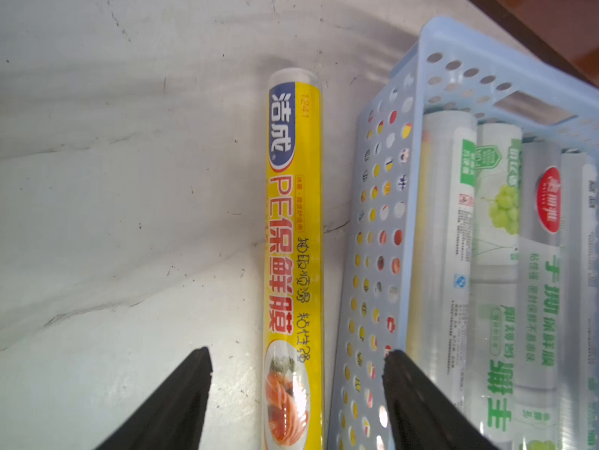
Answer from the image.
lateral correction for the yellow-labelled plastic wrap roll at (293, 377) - left: 0.5 centimeters
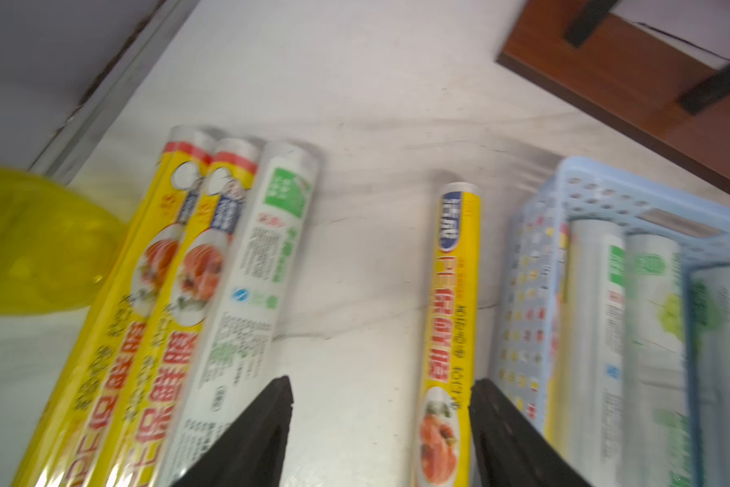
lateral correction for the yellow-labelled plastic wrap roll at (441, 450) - right: 4.1 centimeters
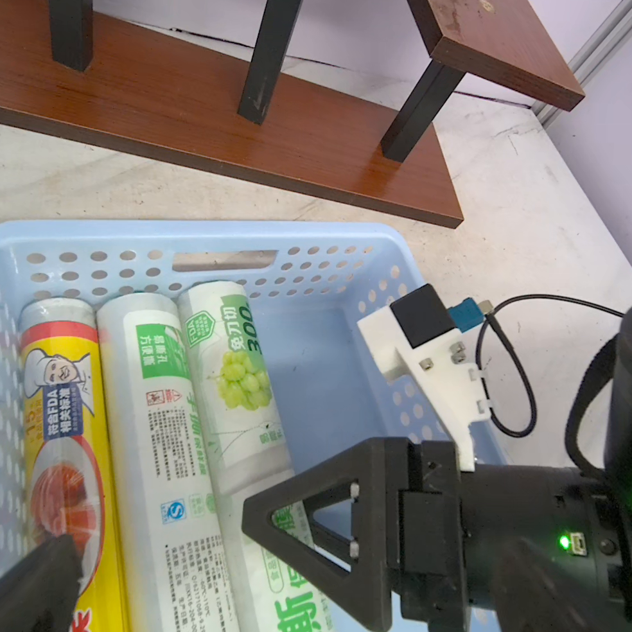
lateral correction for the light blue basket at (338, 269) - right: 3.4 centimeters
